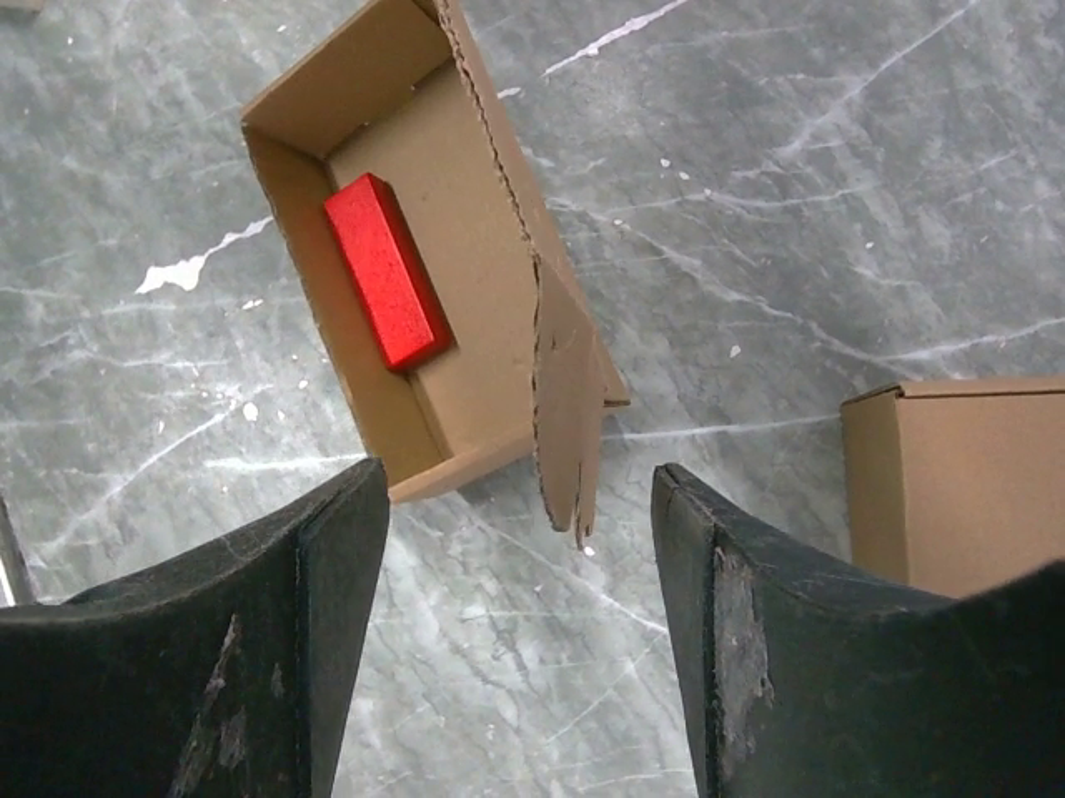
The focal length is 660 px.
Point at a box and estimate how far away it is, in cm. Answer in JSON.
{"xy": [956, 464], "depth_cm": 21.4}
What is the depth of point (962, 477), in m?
0.213
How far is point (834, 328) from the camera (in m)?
0.284
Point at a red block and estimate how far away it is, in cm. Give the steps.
Position in the image: (396, 295)
Edges: (352, 183), (423, 360)
Apparent size = sqrt((423 - 352)**2 + (360 - 183)**2) = 191 px
True size ~ 8.8 cm
Distance = focal length * true size / apparent size = 660 * 8.8 / 191 = 30.4 cm
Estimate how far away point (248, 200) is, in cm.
32.5
